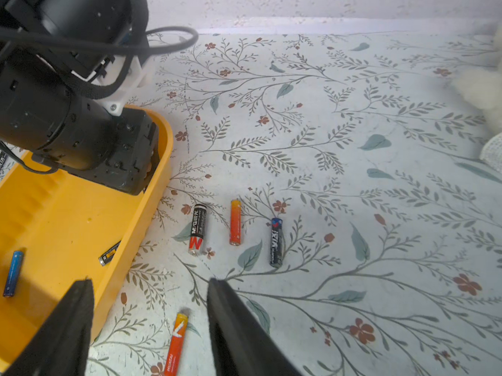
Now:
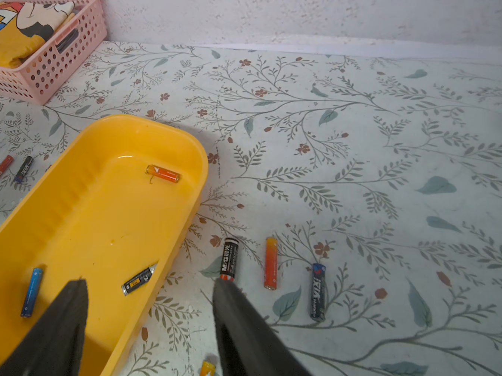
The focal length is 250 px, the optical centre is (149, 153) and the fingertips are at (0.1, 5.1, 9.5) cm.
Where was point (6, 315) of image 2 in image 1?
out of view
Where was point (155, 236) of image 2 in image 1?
[130, 210]
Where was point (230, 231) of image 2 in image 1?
[199, 199]
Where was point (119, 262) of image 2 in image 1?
[96, 237]
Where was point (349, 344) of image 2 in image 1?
[303, 283]
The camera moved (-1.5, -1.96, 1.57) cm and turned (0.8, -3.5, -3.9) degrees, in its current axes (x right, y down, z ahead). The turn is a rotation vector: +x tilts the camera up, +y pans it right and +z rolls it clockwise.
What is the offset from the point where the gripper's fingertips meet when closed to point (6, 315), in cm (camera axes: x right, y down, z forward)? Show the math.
Match in image 1: out of view, so can't triangulate
Estimated depth ≈ 25.3 cm
Right of the camera ≈ -14.5 cm
Down from the camera ≈ 15.3 cm
Offset = (right, down, depth) - fingertips = (-14.5, 15.3, 25.3) - (0.1, 5.1, 9.5) = (-14.6, 10.2, 15.8) cm
If I closed now, would that point be between the fingertips? no
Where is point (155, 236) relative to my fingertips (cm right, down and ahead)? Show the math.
Match in image 1: (130, 210)
Lens distortion: small, but non-square pixels can throw off triangulation
Estimated depth ≈ 27.9 cm
Right of the camera ≈ 0.7 cm
Down from the camera ≈ 8.6 cm
Offset = (right, down, depth) - fingertips = (0.7, 8.6, 27.9) - (0.1, 5.1, 9.5) = (0.6, 3.5, 18.4) cm
If I closed now, would that point be between the fingertips? no
